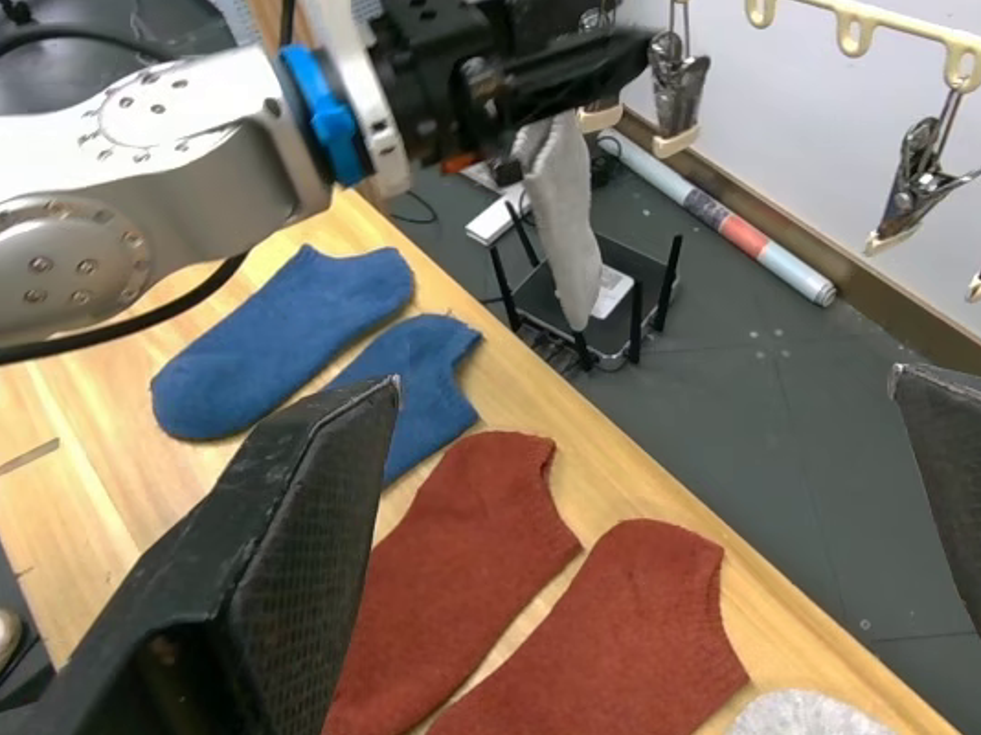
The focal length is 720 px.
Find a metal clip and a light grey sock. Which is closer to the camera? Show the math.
Metal clip: pixel (923, 186), depth: about 22.2 cm
Light grey sock: pixel (789, 724), depth: about 32.6 cm
Depths: 22.2 < 32.6
Closer: metal clip
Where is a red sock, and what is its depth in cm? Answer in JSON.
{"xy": [629, 664], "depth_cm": 34.3}
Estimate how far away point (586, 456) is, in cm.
41.7
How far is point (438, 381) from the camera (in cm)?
44.3
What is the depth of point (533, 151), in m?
0.281
